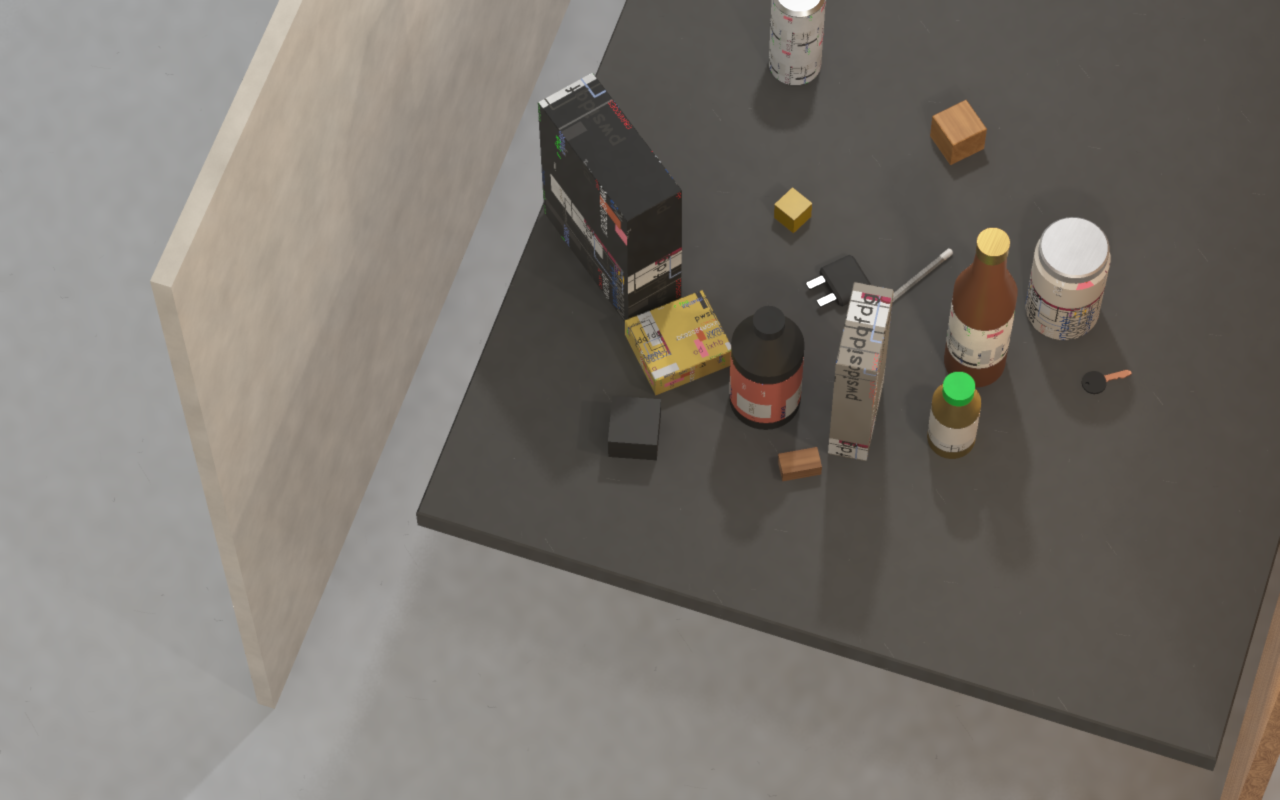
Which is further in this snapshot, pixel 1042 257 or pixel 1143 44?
pixel 1143 44

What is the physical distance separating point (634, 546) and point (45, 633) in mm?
929

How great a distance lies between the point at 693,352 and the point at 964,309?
276mm

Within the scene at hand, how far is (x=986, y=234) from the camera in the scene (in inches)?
132.81

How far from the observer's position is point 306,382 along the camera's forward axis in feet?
12.442

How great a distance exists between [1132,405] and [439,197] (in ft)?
3.086

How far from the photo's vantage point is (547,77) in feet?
14.630

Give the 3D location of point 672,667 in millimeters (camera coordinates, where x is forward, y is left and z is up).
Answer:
(4102, -36, -298)

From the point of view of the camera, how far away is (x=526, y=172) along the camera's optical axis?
4398 mm

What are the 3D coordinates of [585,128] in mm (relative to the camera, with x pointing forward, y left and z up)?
(3456, 51, 255)

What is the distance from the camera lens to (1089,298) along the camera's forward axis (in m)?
3.512

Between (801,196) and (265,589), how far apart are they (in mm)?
729

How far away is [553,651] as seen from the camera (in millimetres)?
4112

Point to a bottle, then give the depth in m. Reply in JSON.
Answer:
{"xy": [766, 369], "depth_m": 3.440}

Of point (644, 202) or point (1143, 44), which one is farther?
point (1143, 44)

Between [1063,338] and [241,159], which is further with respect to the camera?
[1063,338]

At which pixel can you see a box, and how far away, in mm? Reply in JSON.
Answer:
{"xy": [610, 198], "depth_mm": 3421}

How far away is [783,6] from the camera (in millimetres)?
3605

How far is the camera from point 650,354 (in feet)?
11.632
